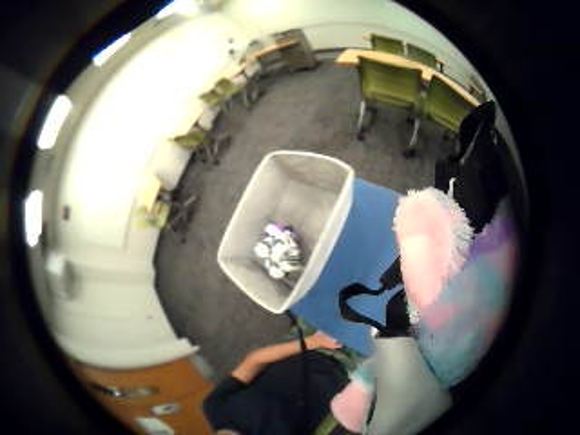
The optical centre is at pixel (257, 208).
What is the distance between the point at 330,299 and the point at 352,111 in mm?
1743

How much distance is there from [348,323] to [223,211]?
1556 millimetres

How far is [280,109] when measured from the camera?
1.693m

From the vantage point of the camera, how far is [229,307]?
50.40 inches

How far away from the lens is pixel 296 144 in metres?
1.377

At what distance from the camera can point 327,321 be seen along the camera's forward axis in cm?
31.9

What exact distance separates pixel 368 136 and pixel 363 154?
0.767 feet

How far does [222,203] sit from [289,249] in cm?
144.4

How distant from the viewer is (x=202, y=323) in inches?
55.71

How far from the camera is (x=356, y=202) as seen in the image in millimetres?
389

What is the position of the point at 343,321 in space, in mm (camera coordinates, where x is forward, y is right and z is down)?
(295, 251, 335)

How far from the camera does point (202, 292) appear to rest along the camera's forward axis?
5.018ft

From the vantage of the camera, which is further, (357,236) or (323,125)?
(323,125)

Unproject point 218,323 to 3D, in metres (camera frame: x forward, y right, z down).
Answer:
(1.289, -0.452, 1.335)

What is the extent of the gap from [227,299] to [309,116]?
88.55 inches

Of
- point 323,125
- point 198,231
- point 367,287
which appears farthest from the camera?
point 198,231

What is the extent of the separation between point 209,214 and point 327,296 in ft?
5.504

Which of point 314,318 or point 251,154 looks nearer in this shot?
point 314,318

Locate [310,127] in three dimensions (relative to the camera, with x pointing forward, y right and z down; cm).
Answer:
(134.3, 57.8, -87.7)

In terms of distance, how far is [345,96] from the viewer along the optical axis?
1.229 metres

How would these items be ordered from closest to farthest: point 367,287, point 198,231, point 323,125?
1. point 367,287
2. point 323,125
3. point 198,231

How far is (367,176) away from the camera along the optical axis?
0.932 metres

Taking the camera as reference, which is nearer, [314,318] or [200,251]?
[314,318]
